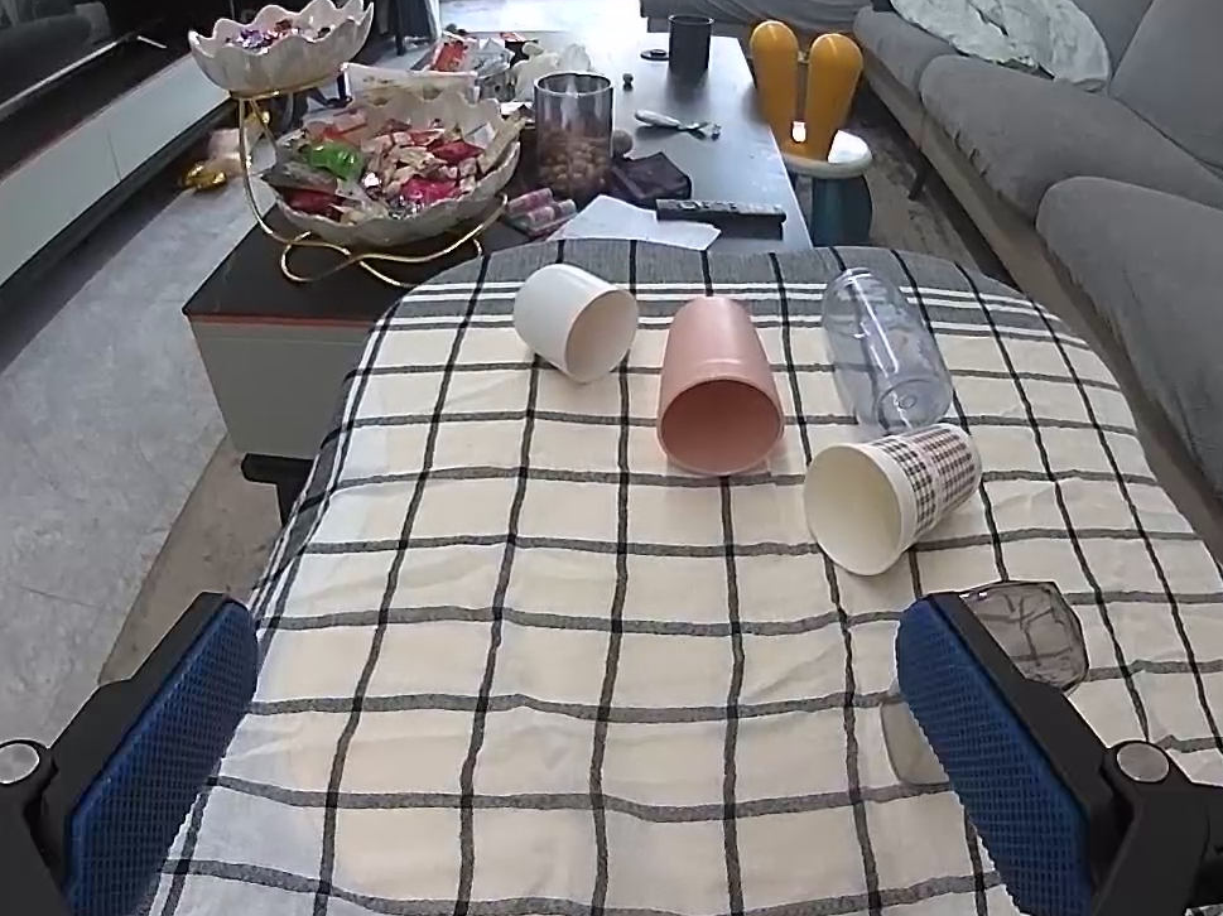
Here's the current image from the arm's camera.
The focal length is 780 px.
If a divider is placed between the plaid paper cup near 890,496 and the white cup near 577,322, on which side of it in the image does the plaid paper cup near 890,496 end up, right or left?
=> Right
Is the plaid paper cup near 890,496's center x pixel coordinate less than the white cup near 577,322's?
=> No
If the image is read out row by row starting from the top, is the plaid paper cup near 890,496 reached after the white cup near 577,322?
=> Yes
